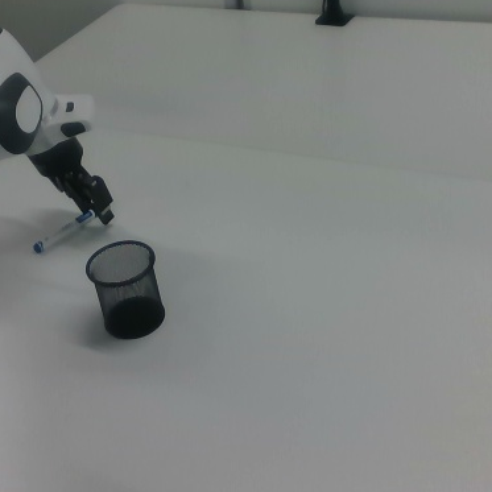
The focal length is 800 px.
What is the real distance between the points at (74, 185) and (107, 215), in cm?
7.5
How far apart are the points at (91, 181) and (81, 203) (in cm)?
12.0
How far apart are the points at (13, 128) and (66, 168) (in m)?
0.175
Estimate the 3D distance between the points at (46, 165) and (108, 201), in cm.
11.3
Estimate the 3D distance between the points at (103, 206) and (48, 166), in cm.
10.6
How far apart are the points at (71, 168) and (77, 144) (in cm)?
3.6
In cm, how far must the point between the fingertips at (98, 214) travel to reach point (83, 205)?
3.0
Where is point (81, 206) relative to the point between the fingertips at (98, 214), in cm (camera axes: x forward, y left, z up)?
0.6, 2.9, 1.3
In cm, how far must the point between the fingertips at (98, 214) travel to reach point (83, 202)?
3.2
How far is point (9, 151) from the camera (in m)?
1.016
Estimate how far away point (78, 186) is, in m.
1.202
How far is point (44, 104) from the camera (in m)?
1.109
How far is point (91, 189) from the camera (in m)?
1.174
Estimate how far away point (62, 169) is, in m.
1.170
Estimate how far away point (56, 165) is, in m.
1.162
